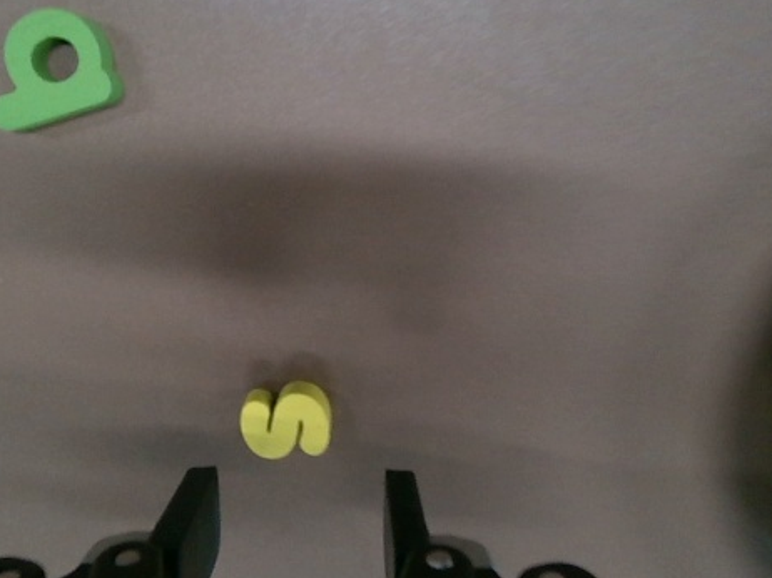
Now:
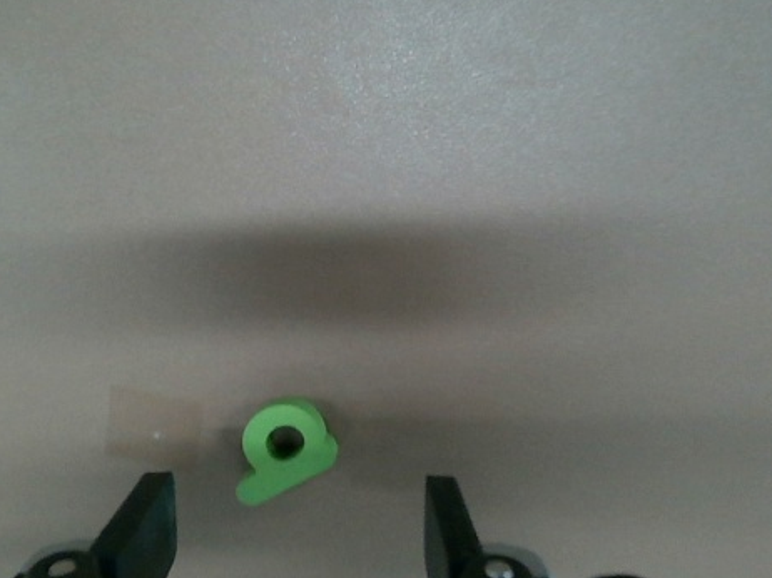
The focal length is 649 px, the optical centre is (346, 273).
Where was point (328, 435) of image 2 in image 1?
[109, 66]
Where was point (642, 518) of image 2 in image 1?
[440, 251]
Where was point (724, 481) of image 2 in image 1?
[535, 228]
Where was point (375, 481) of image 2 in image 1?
[157, 143]
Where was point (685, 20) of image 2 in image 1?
out of view
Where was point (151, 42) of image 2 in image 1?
out of view
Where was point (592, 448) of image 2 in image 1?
[405, 157]
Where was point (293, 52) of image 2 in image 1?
out of view
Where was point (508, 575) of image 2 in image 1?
on the gripper
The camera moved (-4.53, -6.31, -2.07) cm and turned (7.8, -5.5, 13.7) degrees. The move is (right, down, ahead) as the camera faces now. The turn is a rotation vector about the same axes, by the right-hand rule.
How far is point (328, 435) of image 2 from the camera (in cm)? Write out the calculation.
Match in image 1: (109, 66)
Lens distortion: small
Without the rotation = (109, 66) rotated by (-7.8, 5.5, -13.7) degrees = (153, 214)
Shift in y = 214 - 435 = -221 px
Pixels from centre = 214 - 273 = -59 px
Depth = (focal length * move down - pixels from centre * move ahead) / shift = (649 * (-6.31) - (-59) * (-2.07)) / (-221) = (-4095.19 - 122.13) / (-221) = -4217.32 / (-221) = 19.1 cm
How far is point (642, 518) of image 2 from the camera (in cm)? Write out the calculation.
Match in image 1: (440, 251)
Lens distortion: small
Without the rotation = (440, 251) rotated by (-7.8, 5.5, -13.7) degrees = (507, 310)
Shift in y = 310 - 518 = -208 px
Pixels from centre = 310 - 273 = 37 px
Depth = (focal length * move down - pixels from centre * move ahead) / shift = (649 * (-6.31) - 37 * (-2.07)) / (-208) = (-4095.19 - (-76.59)) / (-208) = -4018.6 / (-208) = 19.3 cm
